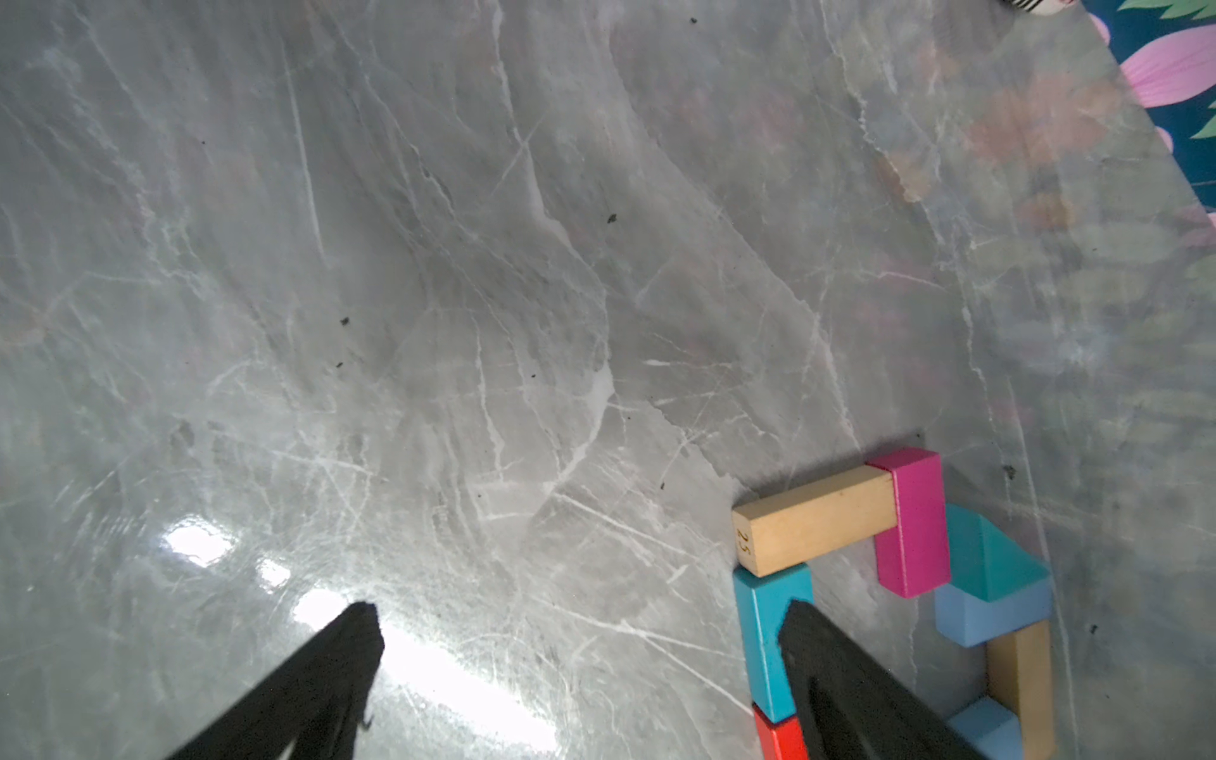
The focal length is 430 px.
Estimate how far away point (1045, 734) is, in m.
0.228
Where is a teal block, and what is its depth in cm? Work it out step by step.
Location: (766, 595)
Edge pixels: (772, 574), (783, 720)
Size in pixels = sqrt((783 - 772)^2 + (720 - 574)^2) = 146 px
Real size: about 6.2 cm
Depth = focal length * real size / size in pixels = 430 * 6.2 / 146 = 18.3 cm
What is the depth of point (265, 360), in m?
0.142
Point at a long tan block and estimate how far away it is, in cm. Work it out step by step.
Location: (808, 520)
Edge pixels: (736, 546), (894, 494)
Size in pixels = sqrt((894 - 736)^2 + (546 - 494)^2) = 166 px
Real size: about 7.8 cm
Depth = focal length * real size / size in pixels = 430 * 7.8 / 166 = 20.2 cm
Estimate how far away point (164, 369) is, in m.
0.136
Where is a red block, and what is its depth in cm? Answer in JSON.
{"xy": [783, 734], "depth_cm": 18.9}
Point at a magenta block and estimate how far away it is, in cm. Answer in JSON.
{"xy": [909, 547], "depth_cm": 19.8}
